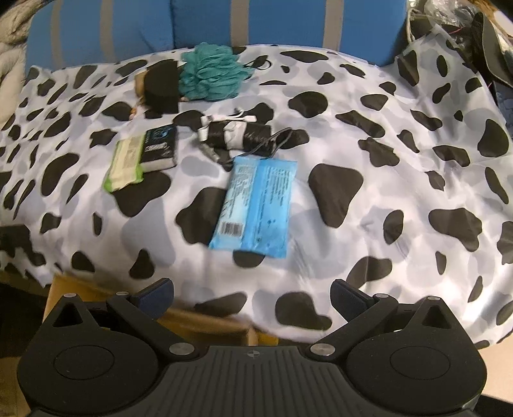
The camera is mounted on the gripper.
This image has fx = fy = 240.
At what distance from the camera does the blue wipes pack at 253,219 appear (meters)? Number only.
0.257
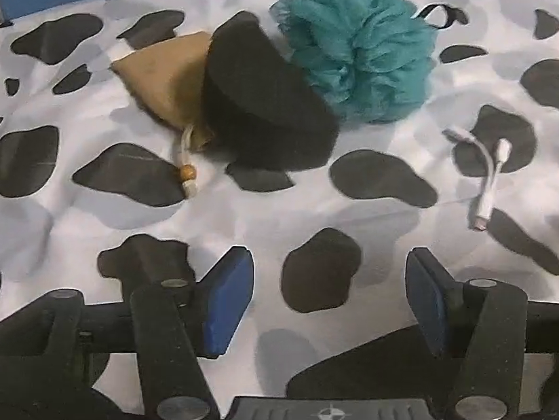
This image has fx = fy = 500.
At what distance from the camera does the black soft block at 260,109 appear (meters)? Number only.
0.327
